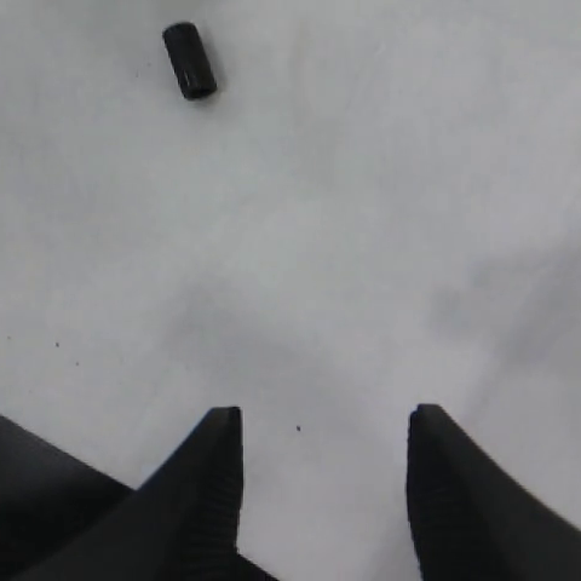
**Question:** Width across the loose sleeve at (189, 61), please. Use inches. Return JSON.
**Answer:** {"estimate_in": 0.7}

